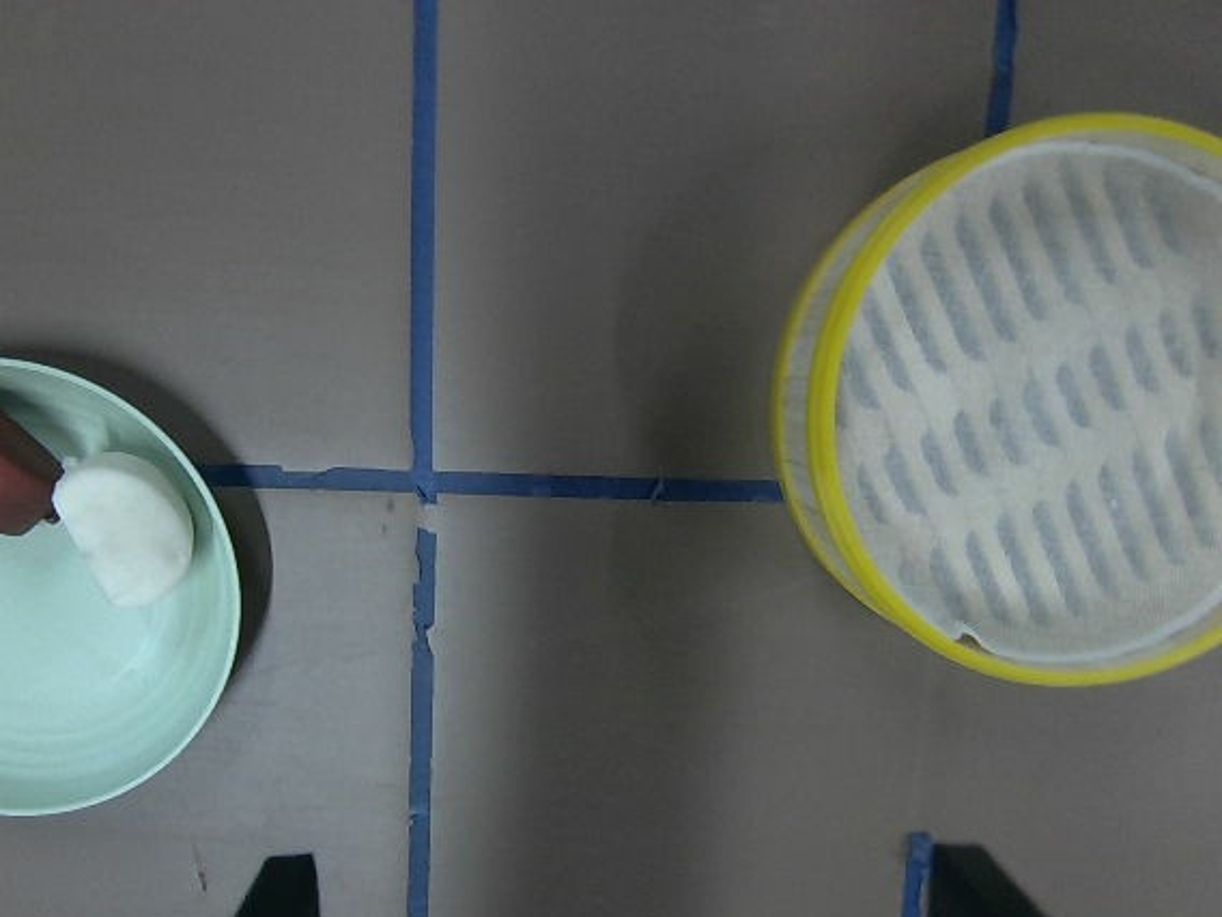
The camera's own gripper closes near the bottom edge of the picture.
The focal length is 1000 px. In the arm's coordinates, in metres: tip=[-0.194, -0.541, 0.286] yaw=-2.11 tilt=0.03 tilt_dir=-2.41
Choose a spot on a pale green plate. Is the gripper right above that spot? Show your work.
Pale green plate: pixel (5, 689)
Where the gripper would land: (550, 565)
Gap right in the picture ~ -0.252 m
Gap up in the picture ~ -0.052 m
Picture right, in the arm's axes = (cos(yaw), sin(yaw)) = (cos(-2.11), sin(-2.11)) = (-0.513, -0.858)
Picture up, in the arm's axes = (-sin(yaw), cos(yaw)) = (0.858, -0.513)
Move = gap right * picture right + gap up * picture up = -0.252 * (-0.513, -0.858) + (-0.052) * (0.858, -0.513) = (0.085, 0.243) m
Goal = tip + move = (-0.194, -0.541) + (0.085, 0.243) = (-0.109, -0.298) m
Length of the move = sqrt(0.085**2 + 0.243**2) = 0.257 m
Lined up (within 0.02 m)? 0.257 >= 0.02, so no
